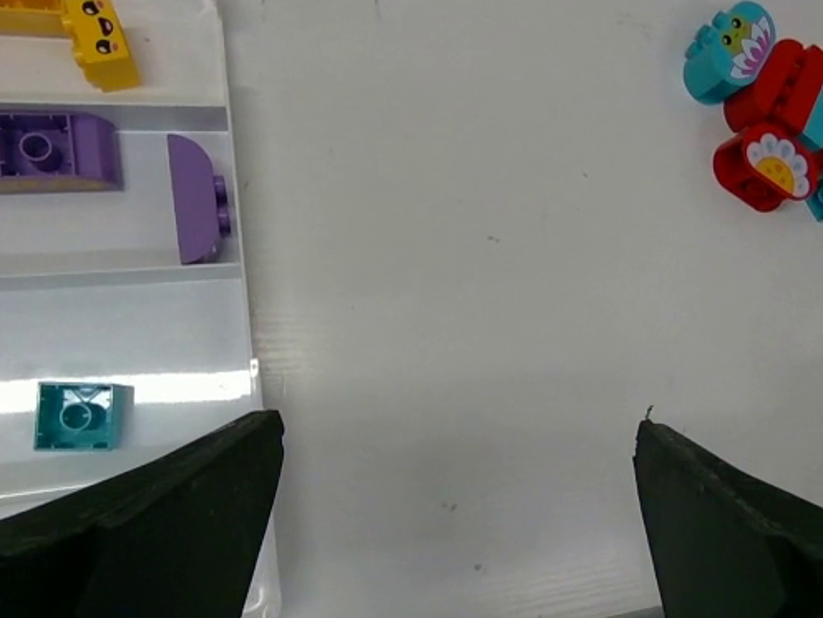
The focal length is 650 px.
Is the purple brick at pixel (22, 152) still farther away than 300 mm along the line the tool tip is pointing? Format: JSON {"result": false}
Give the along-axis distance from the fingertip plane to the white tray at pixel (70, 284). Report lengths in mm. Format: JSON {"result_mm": 145}
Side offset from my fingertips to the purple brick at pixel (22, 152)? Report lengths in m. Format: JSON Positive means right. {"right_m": -0.21}
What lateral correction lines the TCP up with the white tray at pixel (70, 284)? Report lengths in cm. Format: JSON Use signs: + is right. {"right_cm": -20}
